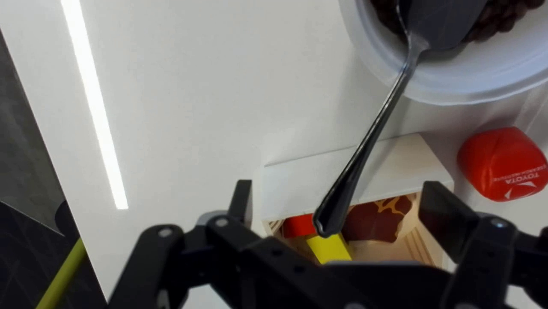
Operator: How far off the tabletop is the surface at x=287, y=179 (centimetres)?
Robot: 2.4 centimetres.
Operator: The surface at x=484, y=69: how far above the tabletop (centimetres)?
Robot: 3.9 centimetres.
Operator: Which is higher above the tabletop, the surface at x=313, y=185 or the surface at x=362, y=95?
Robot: The surface at x=313, y=185.
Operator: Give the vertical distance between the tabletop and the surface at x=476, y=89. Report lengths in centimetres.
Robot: 5.2 centimetres.
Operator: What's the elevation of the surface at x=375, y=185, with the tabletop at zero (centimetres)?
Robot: 5.2 centimetres.
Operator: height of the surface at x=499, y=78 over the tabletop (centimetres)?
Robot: 4.8 centimetres.
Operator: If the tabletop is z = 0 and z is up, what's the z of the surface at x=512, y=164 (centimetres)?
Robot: 4.4 centimetres.
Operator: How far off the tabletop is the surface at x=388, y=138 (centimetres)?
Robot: 0.0 centimetres.
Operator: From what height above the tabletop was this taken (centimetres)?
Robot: 22.2 centimetres.
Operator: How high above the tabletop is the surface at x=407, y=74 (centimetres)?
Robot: 5.2 centimetres.
